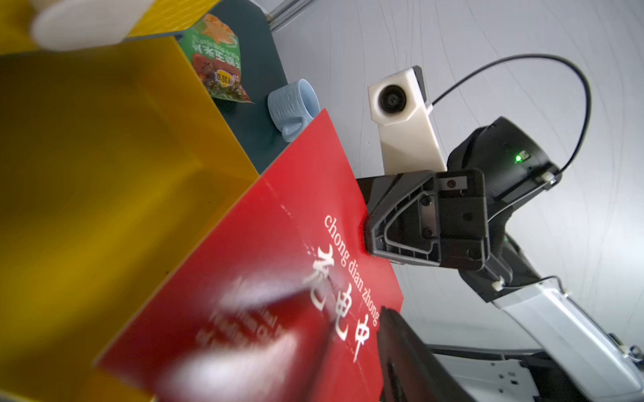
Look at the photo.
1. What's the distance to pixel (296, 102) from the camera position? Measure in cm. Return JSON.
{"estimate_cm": 48}
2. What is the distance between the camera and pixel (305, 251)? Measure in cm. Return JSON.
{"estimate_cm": 9}
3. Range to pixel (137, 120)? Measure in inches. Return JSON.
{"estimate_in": 8}
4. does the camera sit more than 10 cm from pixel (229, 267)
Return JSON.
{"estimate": false}
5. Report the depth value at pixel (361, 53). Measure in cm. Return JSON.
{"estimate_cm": 57}
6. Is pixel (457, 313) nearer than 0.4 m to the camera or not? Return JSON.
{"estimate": false}
